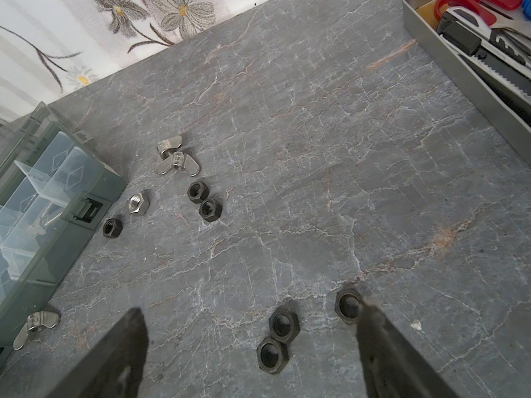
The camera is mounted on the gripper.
Q: Holding the camera still, in which sideways direction must the silver nut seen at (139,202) be moved to be centred in the image?
1) left
2) right
A: 2
Q: Name the horizontal side of the grey organizer box seen at (20,230), as seen in the picture, where the gripper is.
1) right
2) left
A: 1
